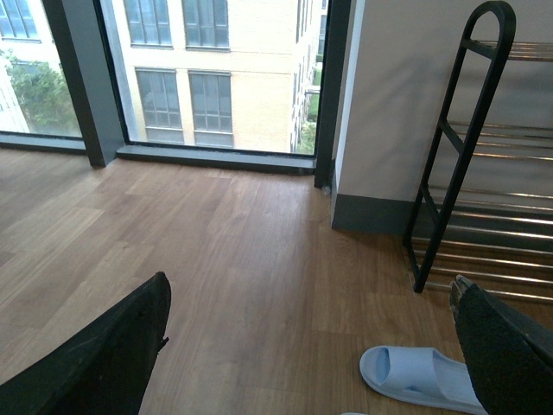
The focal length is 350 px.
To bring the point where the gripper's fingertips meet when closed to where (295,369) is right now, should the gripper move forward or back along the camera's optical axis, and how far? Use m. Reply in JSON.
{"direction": "forward", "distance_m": 0.539}

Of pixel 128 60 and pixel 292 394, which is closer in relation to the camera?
pixel 292 394

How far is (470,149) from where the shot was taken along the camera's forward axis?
570 mm

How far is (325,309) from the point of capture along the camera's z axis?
757mm

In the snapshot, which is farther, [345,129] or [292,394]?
[345,129]

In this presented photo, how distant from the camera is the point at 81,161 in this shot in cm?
144.1

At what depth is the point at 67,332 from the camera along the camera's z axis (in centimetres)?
70.5

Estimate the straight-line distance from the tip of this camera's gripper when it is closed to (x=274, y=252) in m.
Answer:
0.819

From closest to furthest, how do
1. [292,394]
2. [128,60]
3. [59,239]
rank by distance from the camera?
[292,394] < [59,239] < [128,60]

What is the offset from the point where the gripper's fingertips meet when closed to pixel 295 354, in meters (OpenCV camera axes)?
(0.028, 0.254, 0.566)

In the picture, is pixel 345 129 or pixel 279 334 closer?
pixel 279 334

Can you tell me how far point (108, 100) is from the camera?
1373 millimetres

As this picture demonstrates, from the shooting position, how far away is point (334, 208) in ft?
3.263

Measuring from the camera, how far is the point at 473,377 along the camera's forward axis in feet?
0.283

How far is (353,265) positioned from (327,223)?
188 millimetres

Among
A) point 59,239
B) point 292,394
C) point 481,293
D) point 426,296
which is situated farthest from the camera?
point 59,239

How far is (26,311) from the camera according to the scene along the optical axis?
0.752 metres

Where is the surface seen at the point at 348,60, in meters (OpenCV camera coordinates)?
(0.203, -0.423, 0.962)

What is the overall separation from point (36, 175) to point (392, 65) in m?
1.328

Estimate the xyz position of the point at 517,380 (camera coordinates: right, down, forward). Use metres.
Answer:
(0.051, 0.036, 0.073)

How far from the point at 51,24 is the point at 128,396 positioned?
1.464 meters

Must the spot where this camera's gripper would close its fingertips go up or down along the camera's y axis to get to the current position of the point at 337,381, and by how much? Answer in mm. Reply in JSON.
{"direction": "down", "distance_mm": 286}

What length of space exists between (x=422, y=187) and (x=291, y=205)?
404 millimetres

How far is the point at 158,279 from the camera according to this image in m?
0.092

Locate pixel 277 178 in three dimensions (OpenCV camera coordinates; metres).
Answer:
(0.006, -0.124, 1.272)

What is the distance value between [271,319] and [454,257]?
51.5 cm

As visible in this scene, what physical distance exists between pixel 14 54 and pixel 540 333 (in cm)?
193.1
